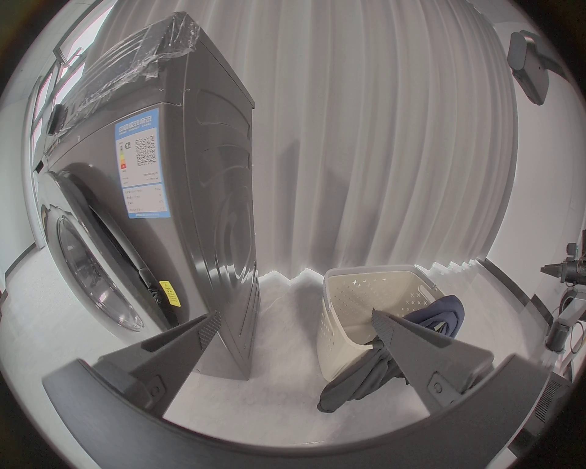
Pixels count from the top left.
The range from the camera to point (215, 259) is 24.2 cm.
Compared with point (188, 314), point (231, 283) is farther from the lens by 10.0 cm.
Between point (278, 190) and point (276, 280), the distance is 52.2 cm.
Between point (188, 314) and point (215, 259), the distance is 10.8 cm.
